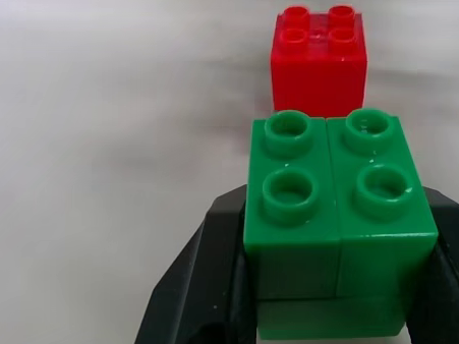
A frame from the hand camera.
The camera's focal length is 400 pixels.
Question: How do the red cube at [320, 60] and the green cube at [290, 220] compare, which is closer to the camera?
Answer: the green cube

